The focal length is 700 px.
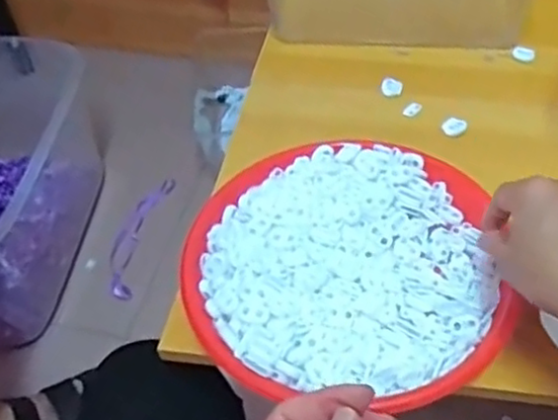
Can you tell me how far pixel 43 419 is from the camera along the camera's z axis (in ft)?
3.012

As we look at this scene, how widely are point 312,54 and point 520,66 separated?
0.667ft

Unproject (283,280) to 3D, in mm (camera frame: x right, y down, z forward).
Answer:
(4, 49, 482)

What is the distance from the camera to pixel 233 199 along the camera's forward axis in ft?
1.783

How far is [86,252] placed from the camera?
1.152m

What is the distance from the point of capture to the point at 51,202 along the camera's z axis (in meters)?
1.123

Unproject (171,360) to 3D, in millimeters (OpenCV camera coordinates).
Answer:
(-74, 104, 491)

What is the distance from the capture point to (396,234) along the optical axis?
0.519 m

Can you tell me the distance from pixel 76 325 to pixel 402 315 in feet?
2.437

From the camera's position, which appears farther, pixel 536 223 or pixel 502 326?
pixel 502 326

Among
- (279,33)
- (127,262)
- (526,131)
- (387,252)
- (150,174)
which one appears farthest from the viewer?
(150,174)

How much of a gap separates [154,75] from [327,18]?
62.1 centimetres

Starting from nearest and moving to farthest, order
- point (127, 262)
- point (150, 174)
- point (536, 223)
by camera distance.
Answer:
1. point (536, 223)
2. point (127, 262)
3. point (150, 174)

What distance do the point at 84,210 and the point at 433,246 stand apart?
31.09 inches

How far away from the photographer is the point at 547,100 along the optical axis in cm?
63.4

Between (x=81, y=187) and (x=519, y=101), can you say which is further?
(x=81, y=187)

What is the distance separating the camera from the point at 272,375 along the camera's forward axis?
442 millimetres

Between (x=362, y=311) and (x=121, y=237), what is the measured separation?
75.3 centimetres

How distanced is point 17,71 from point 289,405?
1115 mm

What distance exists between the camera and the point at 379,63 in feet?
2.165

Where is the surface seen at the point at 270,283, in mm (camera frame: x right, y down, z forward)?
(-6, 50, 481)

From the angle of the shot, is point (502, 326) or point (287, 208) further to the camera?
point (287, 208)

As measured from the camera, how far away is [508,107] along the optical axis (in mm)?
634
